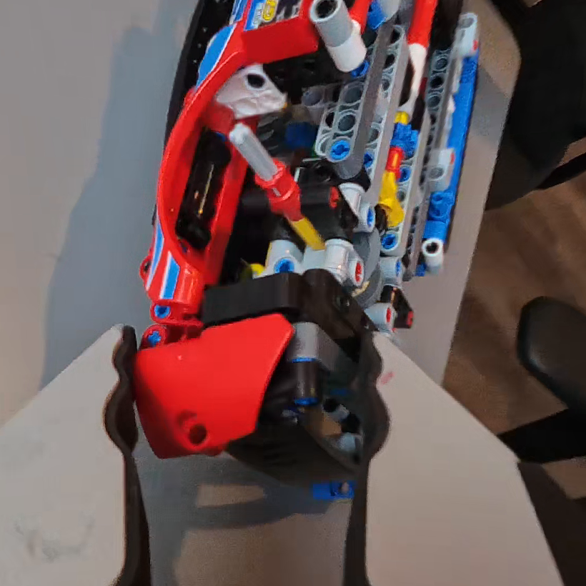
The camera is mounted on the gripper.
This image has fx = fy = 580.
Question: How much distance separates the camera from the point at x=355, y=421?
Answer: about 0.141 metres

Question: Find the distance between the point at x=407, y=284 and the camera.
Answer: about 0.310 metres

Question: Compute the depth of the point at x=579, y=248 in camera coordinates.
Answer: about 2.412 metres

